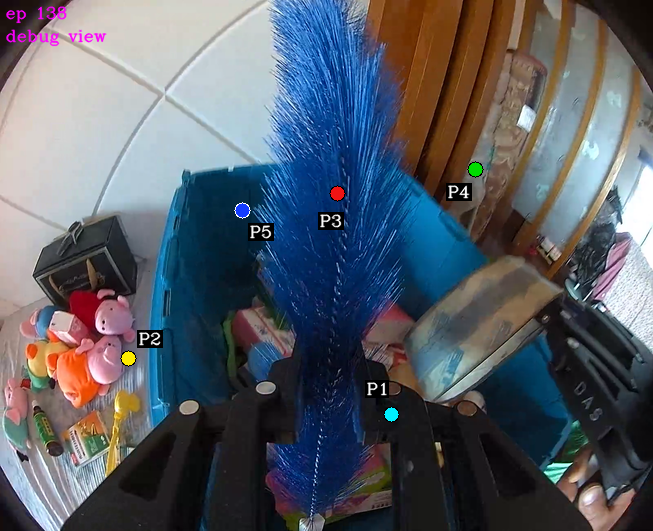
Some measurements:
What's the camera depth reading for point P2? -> about 15.0 in
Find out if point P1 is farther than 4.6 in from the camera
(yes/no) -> no
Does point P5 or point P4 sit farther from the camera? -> point P4
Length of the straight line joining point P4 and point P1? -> about 37.8 in
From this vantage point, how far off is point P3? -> about 3.5 in
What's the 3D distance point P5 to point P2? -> about 15.4 in
